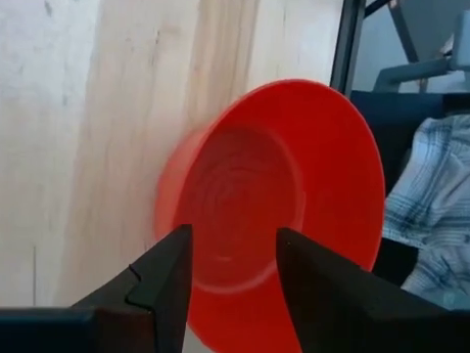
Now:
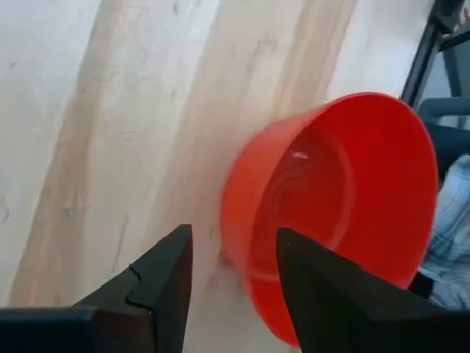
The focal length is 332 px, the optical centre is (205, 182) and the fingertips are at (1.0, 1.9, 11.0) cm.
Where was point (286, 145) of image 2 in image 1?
[212, 144]
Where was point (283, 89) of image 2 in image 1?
[197, 78]
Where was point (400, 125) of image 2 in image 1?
[328, 108]
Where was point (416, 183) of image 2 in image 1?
[360, 162]
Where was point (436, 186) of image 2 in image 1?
[380, 162]
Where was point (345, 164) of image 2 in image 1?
[286, 151]
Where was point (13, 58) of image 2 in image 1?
out of view
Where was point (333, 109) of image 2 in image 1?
[253, 101]
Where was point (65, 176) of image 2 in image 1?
out of view
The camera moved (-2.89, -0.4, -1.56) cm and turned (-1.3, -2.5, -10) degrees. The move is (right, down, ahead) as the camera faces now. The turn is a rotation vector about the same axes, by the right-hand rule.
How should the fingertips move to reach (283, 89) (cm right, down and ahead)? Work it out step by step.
Match in image 1: (197, 78)
Lens distortion: small
Without the rotation = (197, 78) rotated by (1.3, 2.5, 10) degrees = (230, 71)
Shift in x = 230 - 283 = -53 px
Pixels from centre = 230 - 205 = 25 px
Depth = (focal length * move right - pixels from centre * move ahead) / shift = (332 * (-2.89) - 25 * (-1.56)) / (-53) = (-959.48 - (-39)) / (-53) = -920.48 / (-53) = 17.4 cm
Right of the camera = (x - centre x) * depth / focal length = (283 - 205) * 17.4 / 332 = 4.1 cm
Down from the camera = (y - centre y) * depth / focal length = (89 - 182) * 17.4 / 332 = -4.9 cm
From the fingertips = (right, down, depth) - fingertips = (4.1, -4.9, 17.4) - (1.0, 1.9, 11.0) = (3.1, -6.8, 6.4) cm
Between the fingers? no
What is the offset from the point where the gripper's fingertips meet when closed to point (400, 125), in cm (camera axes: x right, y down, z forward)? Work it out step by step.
Match in image 1: (328, 108)
Lens distortion: small
Without the rotation = (328, 108) rotated by (1.3, 2.5, 10) degrees = (357, 123)
Shift in x = 357 - 400 = -43 px
Pixels from centre = 357 - 205 = 152 px
Depth = (focal length * move right - pixels from centre * move ahead) / shift = (332 * (-2.89) - 152 * (-1.56)) / (-43) = (-959.48 - (-237.12)) / (-43) = -722.36 / (-43) = 16.8 cm
Right of the camera = (x - centre x) * depth / focal length = (400 - 205) * 16.8 / 332 = 9.9 cm
Down from the camera = (y - centre y) * depth / focal length = (125 - 182) * 16.8 / 332 = -2.9 cm
From the fingertips = (right, down, depth) - fingertips = (9.9, -2.9, 16.8) - (1.0, 1.9, 11.0) = (8.9, -4.8, 5.8) cm
Between the fingers? no
